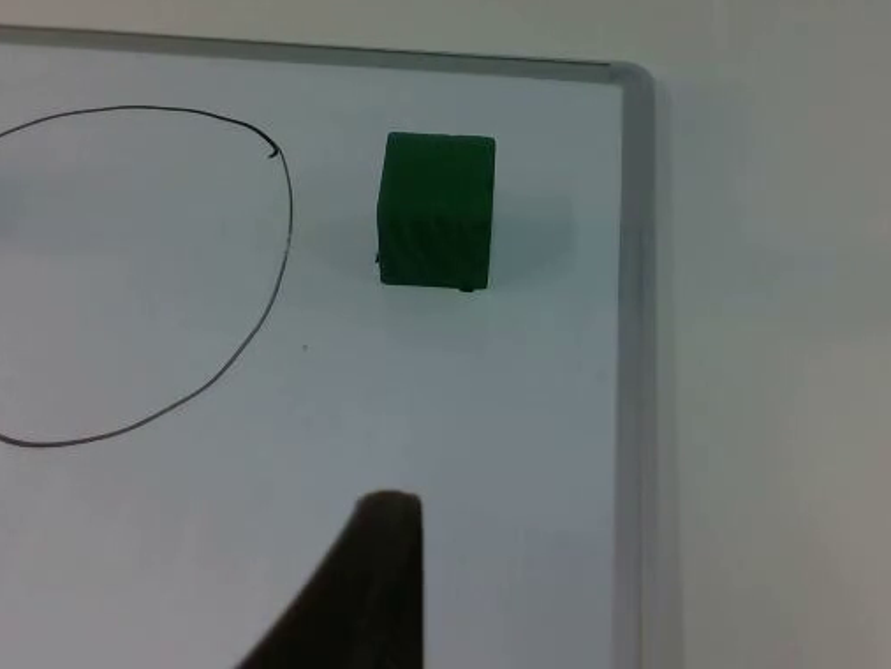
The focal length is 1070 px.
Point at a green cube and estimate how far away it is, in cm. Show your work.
Position in the image: (435, 212)
Edges: (431, 286), (439, 135)
Apparent size = √((439 - 431)² + (286 - 135)²) = 151 px
Physical size ≈ 6.7 cm
Depth = focal length · physical size / apparent size = 1070 · 6.7 / 151 = 47.5 cm
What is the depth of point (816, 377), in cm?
45.6
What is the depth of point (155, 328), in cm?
47.1
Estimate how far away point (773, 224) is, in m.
0.52
